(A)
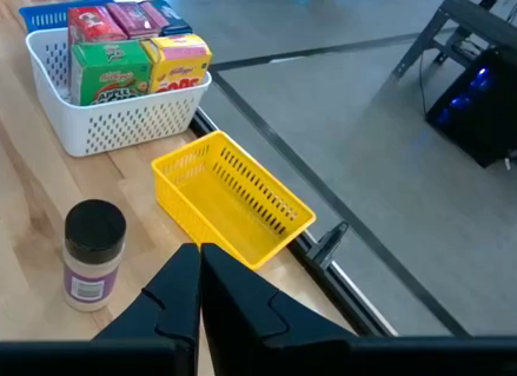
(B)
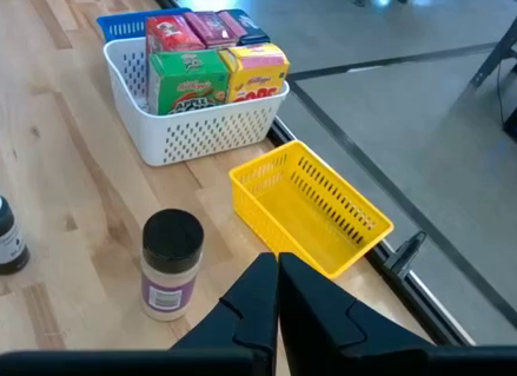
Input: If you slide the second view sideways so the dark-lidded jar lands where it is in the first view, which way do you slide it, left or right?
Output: left
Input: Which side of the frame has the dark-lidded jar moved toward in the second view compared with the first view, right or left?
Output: right
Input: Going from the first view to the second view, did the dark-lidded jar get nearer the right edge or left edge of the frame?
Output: right edge
